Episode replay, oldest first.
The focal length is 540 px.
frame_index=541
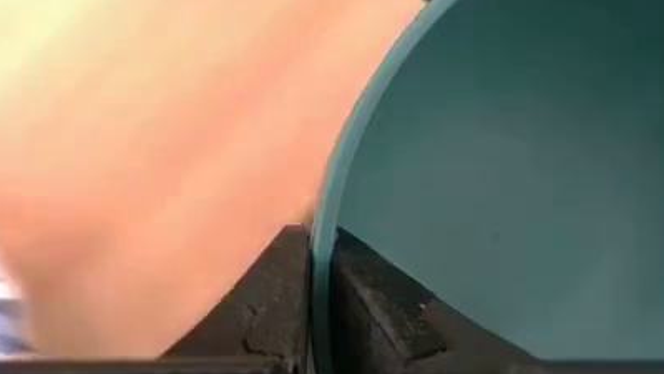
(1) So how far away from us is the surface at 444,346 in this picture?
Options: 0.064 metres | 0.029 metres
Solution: 0.064 metres
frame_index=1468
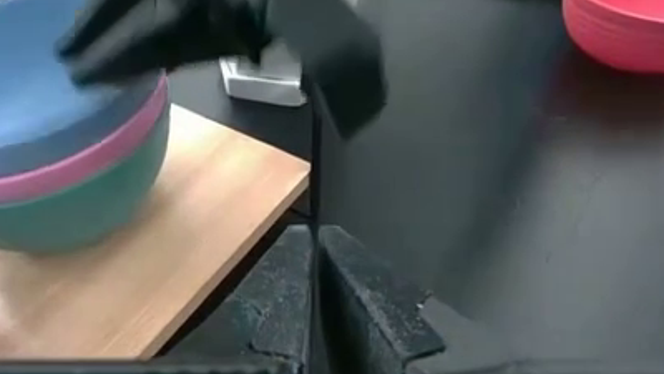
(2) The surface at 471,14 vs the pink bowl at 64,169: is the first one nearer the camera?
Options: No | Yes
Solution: No
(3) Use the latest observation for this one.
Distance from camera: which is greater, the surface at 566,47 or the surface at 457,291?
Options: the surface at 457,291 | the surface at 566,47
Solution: the surface at 566,47
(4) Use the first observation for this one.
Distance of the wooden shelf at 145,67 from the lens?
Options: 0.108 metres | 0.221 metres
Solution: 0.221 metres
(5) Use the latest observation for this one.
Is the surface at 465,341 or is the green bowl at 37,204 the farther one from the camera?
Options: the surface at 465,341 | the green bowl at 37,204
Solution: the green bowl at 37,204
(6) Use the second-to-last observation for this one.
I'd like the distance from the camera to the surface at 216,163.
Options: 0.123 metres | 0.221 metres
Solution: 0.221 metres
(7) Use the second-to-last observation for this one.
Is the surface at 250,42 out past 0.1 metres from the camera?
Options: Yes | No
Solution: Yes
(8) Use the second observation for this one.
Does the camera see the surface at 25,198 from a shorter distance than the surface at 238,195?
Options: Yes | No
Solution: Yes
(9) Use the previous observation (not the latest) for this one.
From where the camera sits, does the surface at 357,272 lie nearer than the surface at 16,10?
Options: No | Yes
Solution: Yes
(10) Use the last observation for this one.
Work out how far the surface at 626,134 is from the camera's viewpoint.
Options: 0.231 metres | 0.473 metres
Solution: 0.473 metres
